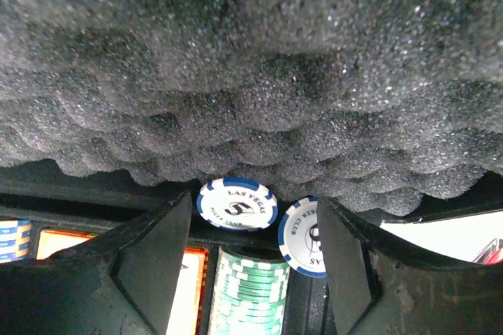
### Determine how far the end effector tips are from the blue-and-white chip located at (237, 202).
0.9 centimeters

